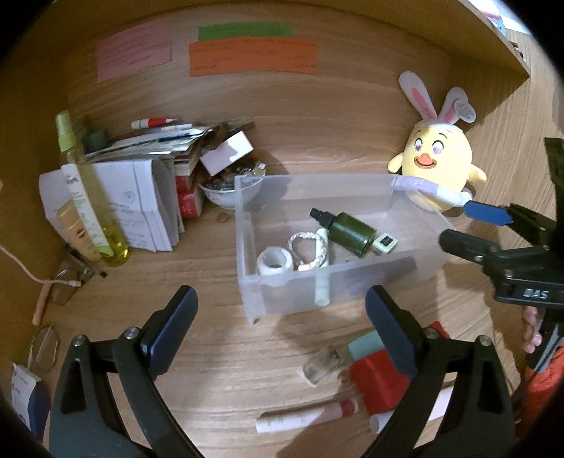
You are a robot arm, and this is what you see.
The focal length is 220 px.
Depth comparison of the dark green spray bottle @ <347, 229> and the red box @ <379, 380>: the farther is the dark green spray bottle.
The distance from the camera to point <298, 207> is 32 cm.
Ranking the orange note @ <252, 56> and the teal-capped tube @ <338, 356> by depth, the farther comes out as the orange note.
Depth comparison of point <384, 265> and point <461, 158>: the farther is point <461, 158>.
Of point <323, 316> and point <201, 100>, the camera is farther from point <201, 100>.
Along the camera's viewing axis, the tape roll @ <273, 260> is 24 cm out.
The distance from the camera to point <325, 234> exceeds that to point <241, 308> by 6 cm.
